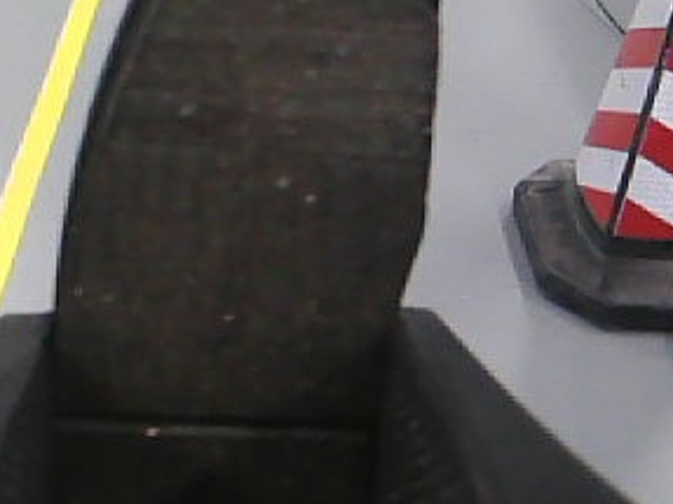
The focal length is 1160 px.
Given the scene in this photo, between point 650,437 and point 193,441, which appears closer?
point 193,441

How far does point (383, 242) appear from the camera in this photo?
4.58 inches

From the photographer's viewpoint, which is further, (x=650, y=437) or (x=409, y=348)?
(x=650, y=437)

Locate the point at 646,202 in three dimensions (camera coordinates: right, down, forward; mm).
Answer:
(431, -73, 1692)

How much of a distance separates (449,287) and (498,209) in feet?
0.727

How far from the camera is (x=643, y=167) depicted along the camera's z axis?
1.663 metres

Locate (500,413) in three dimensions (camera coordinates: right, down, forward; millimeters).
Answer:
(14, 14, 104)

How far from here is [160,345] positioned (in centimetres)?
11.6

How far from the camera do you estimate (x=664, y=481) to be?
1506 millimetres

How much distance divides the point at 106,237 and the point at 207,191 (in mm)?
11

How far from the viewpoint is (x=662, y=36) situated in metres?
1.588

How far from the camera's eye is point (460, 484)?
0.308 ft

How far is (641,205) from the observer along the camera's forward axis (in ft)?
5.558

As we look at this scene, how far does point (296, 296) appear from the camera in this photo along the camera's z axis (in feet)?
0.382

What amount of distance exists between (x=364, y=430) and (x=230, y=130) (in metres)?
0.034

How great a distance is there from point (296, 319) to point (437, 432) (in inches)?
0.85

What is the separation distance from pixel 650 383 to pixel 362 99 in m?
1.590

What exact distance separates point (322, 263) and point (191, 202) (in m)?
0.014

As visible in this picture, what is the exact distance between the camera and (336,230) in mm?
116

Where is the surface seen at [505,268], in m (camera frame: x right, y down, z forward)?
(0.253, 0.022, 1.809)
